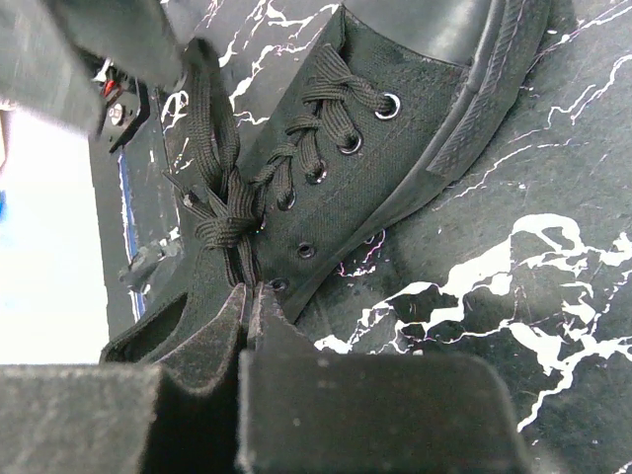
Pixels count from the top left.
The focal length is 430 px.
Which is closer: the surface at x=218, y=129, the surface at x=304, y=314? Return JSON.
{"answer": "surface at x=218, y=129"}
Depth to the surface at x=611, y=243, please. Measure in inches. Roughly is fine. Return JSON.
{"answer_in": 6}
So how far away from us is the surface at x=95, y=20 in this picture (inches)? Roughly is fine. Return JSON.
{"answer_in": 7}
What is the depth value of the surface at x=341, y=62 (inches)? Roughly is fine. Return JSON.
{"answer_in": 6}
What depth does the camera see the surface at x=154, y=59 at (inches)? Roughly is fine. Return JSON.
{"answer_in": 7}
I'd like to know the distance between the surface at x=218, y=129 and the surface at x=463, y=91. Measure in inches. Roughly is fine. Return JSON.
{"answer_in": 4}
Range to the surface at x=463, y=91 (inches)? Roughly is fine. Return JSON.
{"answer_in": 6}
